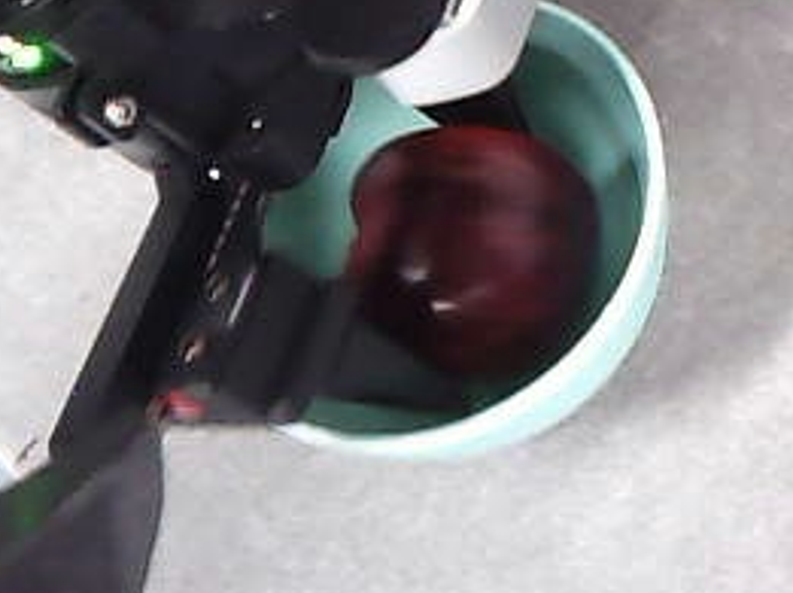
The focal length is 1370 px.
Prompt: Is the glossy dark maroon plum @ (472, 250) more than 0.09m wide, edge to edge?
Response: No.

